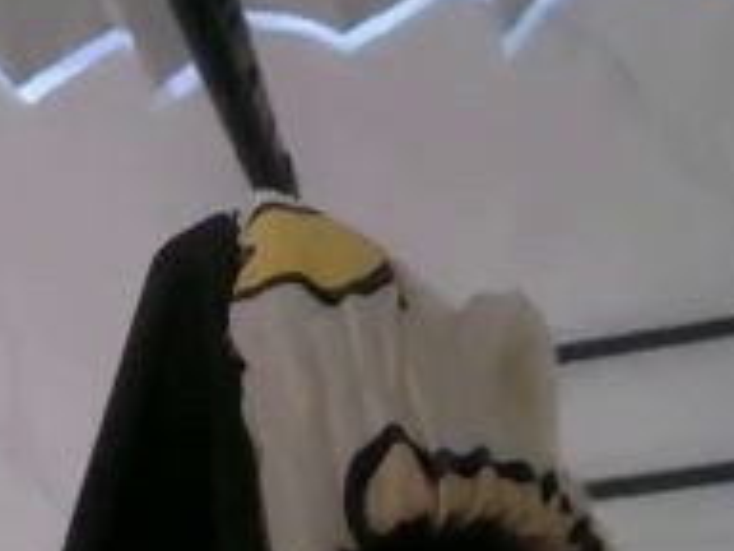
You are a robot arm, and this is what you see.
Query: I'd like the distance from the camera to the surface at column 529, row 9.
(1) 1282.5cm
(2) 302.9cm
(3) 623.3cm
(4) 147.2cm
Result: 4
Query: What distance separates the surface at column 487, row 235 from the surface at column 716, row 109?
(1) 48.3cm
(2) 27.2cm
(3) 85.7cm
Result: 2
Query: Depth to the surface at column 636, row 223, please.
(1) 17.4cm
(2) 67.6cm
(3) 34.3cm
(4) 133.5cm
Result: 4
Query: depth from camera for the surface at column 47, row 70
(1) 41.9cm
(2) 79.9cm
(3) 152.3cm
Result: 3
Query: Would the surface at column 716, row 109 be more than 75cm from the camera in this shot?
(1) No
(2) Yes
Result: 2
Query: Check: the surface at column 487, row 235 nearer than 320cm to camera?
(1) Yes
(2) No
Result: 1
